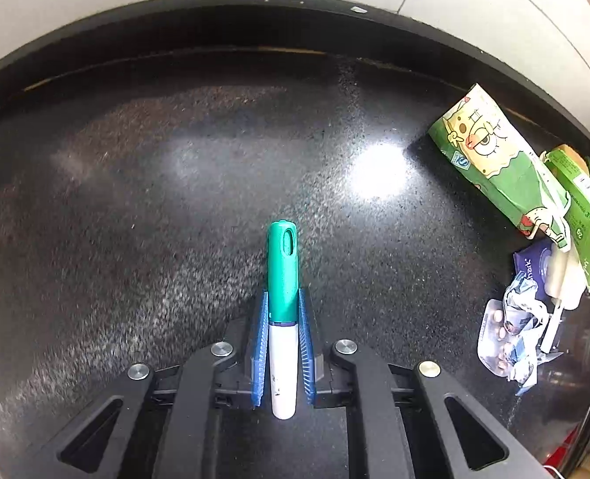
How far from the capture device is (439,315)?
0.545ft

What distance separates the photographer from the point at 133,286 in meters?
0.14

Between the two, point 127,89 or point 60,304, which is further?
point 127,89

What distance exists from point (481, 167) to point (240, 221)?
176 millimetres

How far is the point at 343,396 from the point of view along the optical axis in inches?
2.53

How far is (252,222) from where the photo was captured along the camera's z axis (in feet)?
0.50

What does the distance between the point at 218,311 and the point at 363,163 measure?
0.13 meters

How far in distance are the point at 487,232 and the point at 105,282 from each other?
28.2 cm

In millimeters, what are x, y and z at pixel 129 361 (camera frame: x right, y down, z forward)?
(-99, 76, 129)

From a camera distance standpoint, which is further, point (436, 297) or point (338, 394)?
point (436, 297)

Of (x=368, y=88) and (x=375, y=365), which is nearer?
(x=375, y=365)

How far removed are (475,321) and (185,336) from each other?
0.21 metres

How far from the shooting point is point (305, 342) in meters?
0.08

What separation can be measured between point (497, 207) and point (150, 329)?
0.907 ft

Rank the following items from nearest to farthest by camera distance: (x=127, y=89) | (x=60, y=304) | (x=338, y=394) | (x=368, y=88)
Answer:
(x=338, y=394)
(x=60, y=304)
(x=127, y=89)
(x=368, y=88)

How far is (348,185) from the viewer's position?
0.17m

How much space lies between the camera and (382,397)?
0.184 feet

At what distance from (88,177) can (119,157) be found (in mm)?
27

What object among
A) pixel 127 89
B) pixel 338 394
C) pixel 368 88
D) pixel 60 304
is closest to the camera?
pixel 338 394

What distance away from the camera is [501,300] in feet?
0.59

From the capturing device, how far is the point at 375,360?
0.07 metres

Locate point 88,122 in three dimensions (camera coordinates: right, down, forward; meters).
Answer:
(-0.150, -0.085, 0.141)

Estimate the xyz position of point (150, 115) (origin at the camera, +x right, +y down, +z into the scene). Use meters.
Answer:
(-0.097, -0.084, 0.150)
